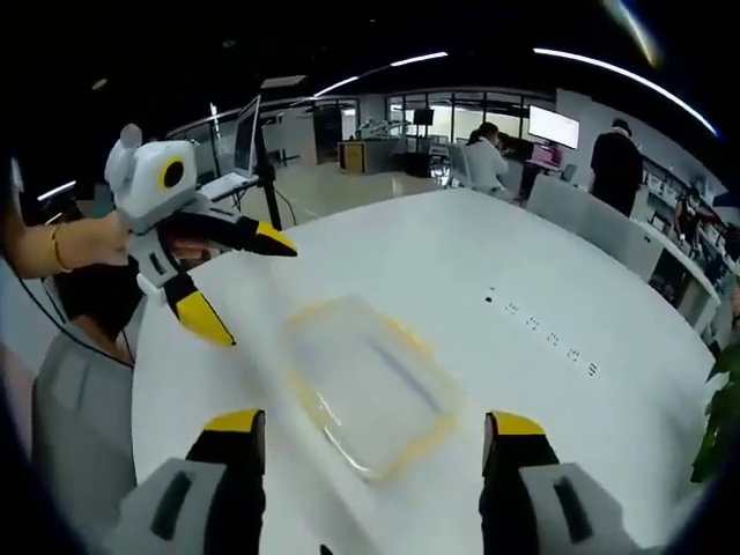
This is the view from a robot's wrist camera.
- What is the distance between the camera and pixel column 491, row 268? No need to be exact.
- 0.44 m
- Pixel column 503, row 273 is it farther from camera than pixel column 479, row 102? True or false?
- False
- From the container at pixel column 370, row 382, how far is pixel column 343, row 147? No need to be exact.
- 5.07 m
